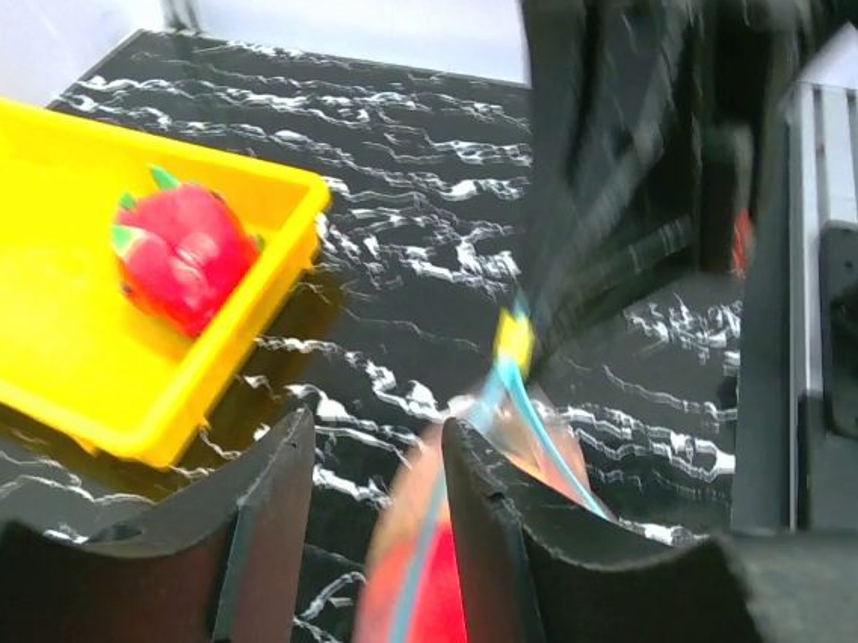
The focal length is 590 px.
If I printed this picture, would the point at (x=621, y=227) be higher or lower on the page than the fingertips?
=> In the picture, the point at (x=621, y=227) appears higher than the fingertips.
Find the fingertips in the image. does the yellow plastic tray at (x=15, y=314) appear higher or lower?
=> In the image, the yellow plastic tray at (x=15, y=314) appears higher than the fingertips.
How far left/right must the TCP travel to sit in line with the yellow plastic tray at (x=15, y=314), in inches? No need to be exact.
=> Estimate: 11 in left.
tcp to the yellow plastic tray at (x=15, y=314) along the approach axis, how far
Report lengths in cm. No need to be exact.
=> Estimated 24 cm.
